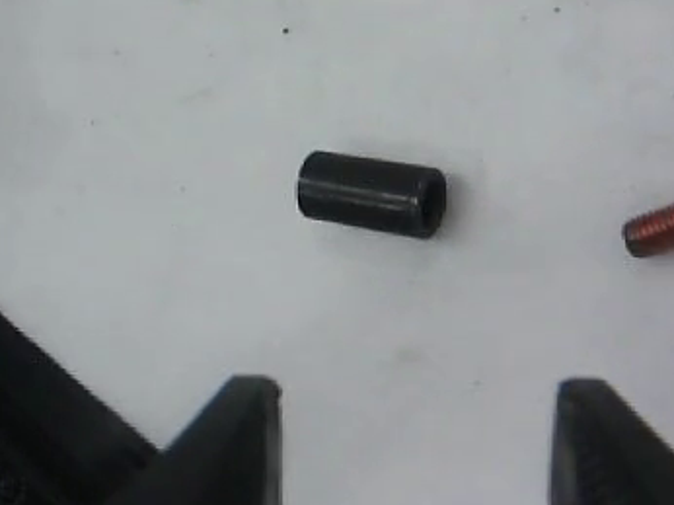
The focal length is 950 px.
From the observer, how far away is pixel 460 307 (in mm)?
233

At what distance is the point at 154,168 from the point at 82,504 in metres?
0.096

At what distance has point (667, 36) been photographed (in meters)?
0.202

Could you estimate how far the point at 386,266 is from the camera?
9.50 inches

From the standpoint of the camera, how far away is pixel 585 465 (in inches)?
4.03

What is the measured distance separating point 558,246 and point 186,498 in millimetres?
147

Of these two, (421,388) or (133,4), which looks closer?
(421,388)

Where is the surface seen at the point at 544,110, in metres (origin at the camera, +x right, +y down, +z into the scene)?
(0.048, -0.033, 0.217)

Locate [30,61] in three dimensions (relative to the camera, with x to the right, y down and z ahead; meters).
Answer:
(-0.091, -0.057, 0.292)

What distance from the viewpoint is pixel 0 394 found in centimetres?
29.8

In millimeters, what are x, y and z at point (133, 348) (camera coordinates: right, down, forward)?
(-58, 27, 283)

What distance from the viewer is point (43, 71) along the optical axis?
29.0 cm

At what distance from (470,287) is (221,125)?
8.3 centimetres

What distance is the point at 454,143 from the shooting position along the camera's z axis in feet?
0.751

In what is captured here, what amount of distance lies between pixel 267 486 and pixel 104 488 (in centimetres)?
18.1

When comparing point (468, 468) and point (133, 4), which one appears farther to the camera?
point (133, 4)

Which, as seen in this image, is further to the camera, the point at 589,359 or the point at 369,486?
the point at 369,486

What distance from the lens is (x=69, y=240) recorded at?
0.955 feet

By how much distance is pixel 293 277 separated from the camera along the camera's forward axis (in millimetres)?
255

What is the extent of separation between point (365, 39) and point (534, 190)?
58 millimetres

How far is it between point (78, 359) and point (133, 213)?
4.8cm

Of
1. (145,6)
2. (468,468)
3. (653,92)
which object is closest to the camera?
(653,92)

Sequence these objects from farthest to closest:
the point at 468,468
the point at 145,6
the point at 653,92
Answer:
1. the point at 145,6
2. the point at 468,468
3. the point at 653,92
